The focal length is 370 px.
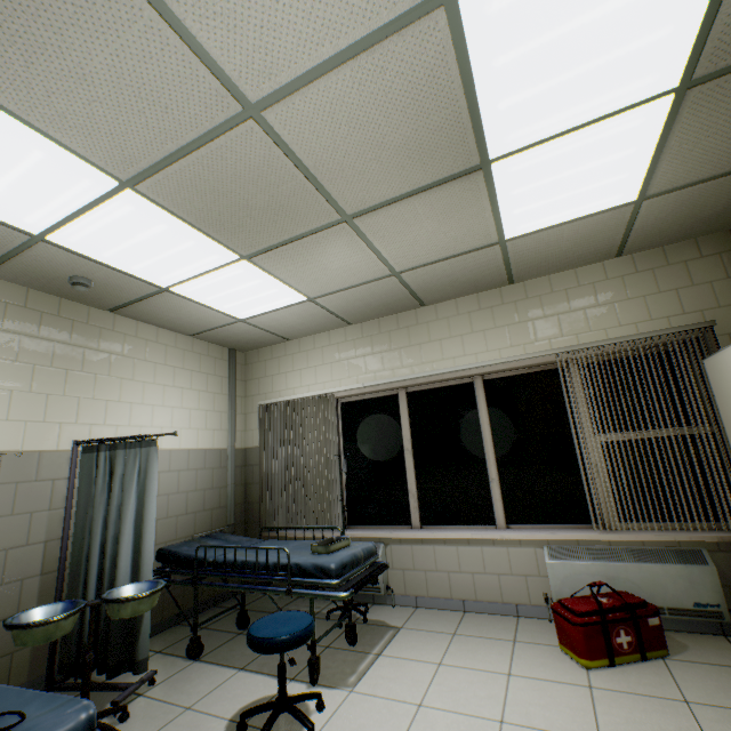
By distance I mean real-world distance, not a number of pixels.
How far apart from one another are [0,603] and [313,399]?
128 inches

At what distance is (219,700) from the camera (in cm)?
256

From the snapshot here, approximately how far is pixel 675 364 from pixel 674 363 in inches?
0.6

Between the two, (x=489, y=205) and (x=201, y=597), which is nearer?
(x=489, y=205)

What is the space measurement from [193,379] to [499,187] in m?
4.09

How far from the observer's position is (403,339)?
4527 millimetres

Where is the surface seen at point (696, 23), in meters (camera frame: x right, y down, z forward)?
(1.46, -1.51, 1.62)

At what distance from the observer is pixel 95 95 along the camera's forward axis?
5.59 ft

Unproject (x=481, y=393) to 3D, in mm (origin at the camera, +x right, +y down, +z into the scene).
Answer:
(1310, 316, 4129)

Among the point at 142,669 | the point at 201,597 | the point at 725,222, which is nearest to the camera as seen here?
the point at 142,669

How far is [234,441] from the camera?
16.7ft

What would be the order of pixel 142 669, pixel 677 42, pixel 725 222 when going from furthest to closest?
pixel 725 222
pixel 142 669
pixel 677 42

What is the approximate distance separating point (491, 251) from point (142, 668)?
14.3 feet

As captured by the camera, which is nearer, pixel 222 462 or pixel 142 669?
pixel 142 669

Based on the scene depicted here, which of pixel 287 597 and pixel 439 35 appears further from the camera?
pixel 287 597

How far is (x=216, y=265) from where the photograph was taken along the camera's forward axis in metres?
3.19

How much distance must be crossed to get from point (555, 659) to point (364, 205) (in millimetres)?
3613

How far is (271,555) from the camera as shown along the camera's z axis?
315 cm

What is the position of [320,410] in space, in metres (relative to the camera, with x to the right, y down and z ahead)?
(-0.58, 0.58, 4.72)

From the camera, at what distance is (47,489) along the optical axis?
10.4 feet

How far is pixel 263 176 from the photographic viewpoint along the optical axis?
2.26 m

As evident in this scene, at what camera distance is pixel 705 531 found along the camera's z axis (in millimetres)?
3047

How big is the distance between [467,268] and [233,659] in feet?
13.4
